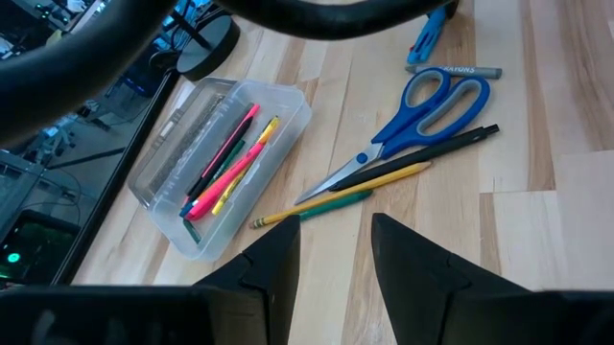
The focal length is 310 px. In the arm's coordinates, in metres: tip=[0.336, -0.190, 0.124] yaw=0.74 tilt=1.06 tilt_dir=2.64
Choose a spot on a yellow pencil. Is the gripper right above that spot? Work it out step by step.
Yellow pencil: pixel (418, 167)
Spot straight below the gripper: (426, 308)
Error right in the image ≈ 0.018 m (as if seen from straight overhead; perspective puts the point's pixel left of the landing spot)
Error up in the image ≈ 0.104 m
Image right, in the arm's axes = (cos(yaw), sin(yaw)) = (cos(0.74), sin(0.74)) = (0.738, 0.674)
Image up, in the arm's axes = (-sin(yaw), cos(yaw)) = (-0.674, 0.738)
Move = error right * image right + error up * image up = 0.018 * (0.738, 0.674) + 0.104 * (-0.674, 0.738) = (-0.057, 0.089) m
Goal = tip + move = (0.336, -0.190) + (-0.057, 0.089) = (0.279, -0.101) m
Distance to move = sqrt((-0.057)^2 + 0.089^2) = 0.106 m
Lined up (within 0.02 m)? 0.106 >= 0.02, so no
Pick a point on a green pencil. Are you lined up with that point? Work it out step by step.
Green pencil: pixel (361, 195)
Spot straight below the gripper: (426, 308)
Error right in the image ≈ -0.035 m
Error up in the image ≈ 0.095 m
Image right, in the arm's axes = (cos(yaw), sin(yaw)) = (cos(0.74), sin(0.74)) = (0.738, 0.674)
Image up, in the arm's axes = (-sin(yaw), cos(yaw)) = (-0.674, 0.738)
Move = error right * image right + error up * image up = -0.035 * (0.738, 0.674) + 0.095 * (-0.674, 0.738) = (-0.090, 0.047) m
Goal = tip + move = (0.336, -0.190) + (-0.090, 0.047) = (0.246, -0.143) m
Distance to move = sqrt((-0.090)^2 + 0.047^2) = 0.102 m
Lined up (within 0.02 m)? 0.102 >= 0.02, so no
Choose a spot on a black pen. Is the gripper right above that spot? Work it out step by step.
Black pen: pixel (478, 134)
Spot straight below the gripper: (426, 308)
Error right in the image ≈ 0.066 m
Error up in the image ≈ 0.113 m
Image right, in the arm's axes = (cos(yaw), sin(yaw)) = (cos(0.74), sin(0.74)) = (0.738, 0.674)
Image up, in the arm's axes = (-sin(yaw), cos(yaw)) = (-0.674, 0.738)
Move = error right * image right + error up * image up = 0.066 * (0.738, 0.674) + 0.113 * (-0.674, 0.738) = (-0.027, 0.128) m
Goal = tip + move = (0.336, -0.190) + (-0.027, 0.128) = (0.309, -0.062) m
Distance to move = sqrt((-0.027)^2 + 0.128^2) = 0.131 m
Lined up (within 0.02 m)? 0.131 >= 0.02, so no
